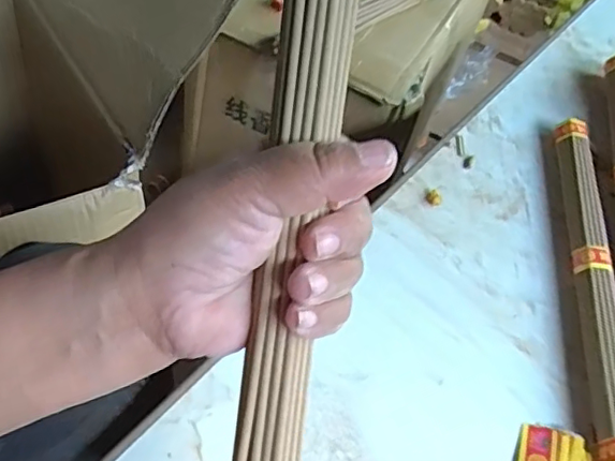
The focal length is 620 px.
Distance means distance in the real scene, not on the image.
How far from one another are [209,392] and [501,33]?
121.2cm

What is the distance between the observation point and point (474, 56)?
1.325 m

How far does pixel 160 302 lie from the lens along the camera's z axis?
0.219 m

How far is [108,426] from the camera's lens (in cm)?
37.5

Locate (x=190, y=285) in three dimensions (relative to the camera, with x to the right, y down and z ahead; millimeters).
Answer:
(-42, 20, 217)

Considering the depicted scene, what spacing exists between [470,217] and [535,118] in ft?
0.507

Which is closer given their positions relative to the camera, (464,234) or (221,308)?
(221,308)

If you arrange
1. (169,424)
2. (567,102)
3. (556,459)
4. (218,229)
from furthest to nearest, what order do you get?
1. (567,102)
2. (556,459)
3. (169,424)
4. (218,229)

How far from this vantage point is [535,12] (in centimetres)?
135.4

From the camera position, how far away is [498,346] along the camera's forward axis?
46.2 cm

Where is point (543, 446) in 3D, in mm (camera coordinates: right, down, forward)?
(146, 137, 413)

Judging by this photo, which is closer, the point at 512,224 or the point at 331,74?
the point at 331,74

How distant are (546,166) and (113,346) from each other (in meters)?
0.461

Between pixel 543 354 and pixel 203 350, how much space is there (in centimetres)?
31.2

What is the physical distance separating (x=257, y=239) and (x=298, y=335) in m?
0.037

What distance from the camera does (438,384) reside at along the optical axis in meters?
0.427

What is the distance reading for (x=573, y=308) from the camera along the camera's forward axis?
0.489 m

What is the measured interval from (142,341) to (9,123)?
0.654m

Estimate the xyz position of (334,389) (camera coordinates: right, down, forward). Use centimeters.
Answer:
(1.6, 10.3, 40.3)

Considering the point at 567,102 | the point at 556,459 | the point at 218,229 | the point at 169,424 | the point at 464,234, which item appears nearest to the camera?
the point at 218,229

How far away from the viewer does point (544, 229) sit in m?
0.537

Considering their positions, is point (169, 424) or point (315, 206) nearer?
point (315, 206)

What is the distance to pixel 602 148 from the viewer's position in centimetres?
60.3
